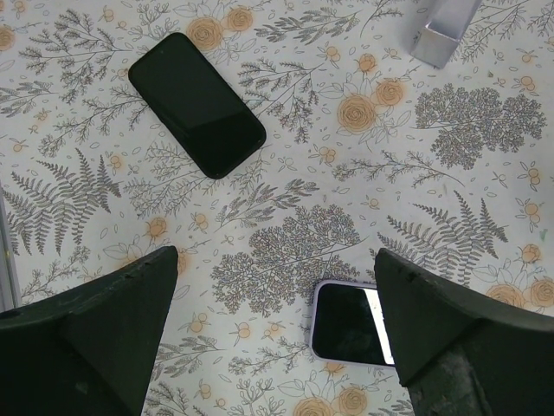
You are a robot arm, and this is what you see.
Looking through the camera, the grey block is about 30.3 cm away.
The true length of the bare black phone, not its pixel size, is 15.3 cm.
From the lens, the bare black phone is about 34.1 cm away.
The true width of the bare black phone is 7.5 cm.
